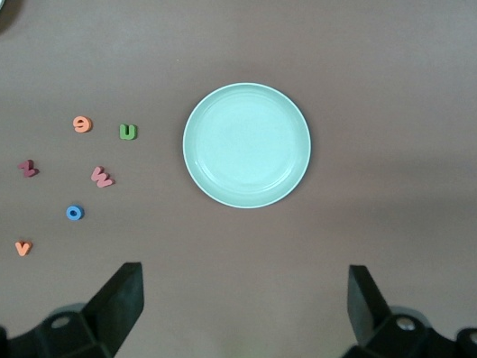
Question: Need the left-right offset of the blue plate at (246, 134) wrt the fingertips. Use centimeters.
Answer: Left by 2.6 cm

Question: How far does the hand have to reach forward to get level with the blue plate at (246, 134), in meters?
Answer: Approximately 0.403 m

